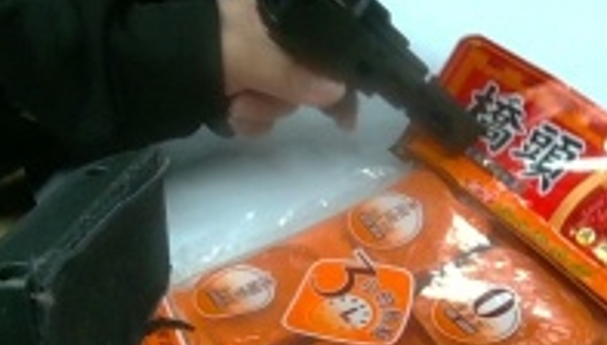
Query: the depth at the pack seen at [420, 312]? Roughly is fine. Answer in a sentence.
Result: The distance from the camera to the pack seen at [420, 312] is 28 centimeters.
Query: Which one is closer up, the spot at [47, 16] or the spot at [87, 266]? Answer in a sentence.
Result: In this photo, of the spot at [47, 16] and the spot at [87, 266], the one closer to the camera is the spot at [87, 266].
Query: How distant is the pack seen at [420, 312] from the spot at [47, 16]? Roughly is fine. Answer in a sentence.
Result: Going straight from the spot at [47, 16] to the pack seen at [420, 312] covers 22 centimeters.
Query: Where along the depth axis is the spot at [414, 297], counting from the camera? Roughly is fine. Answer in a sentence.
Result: Along the camera's viewing axis, the spot at [414, 297] is 29 centimeters out.
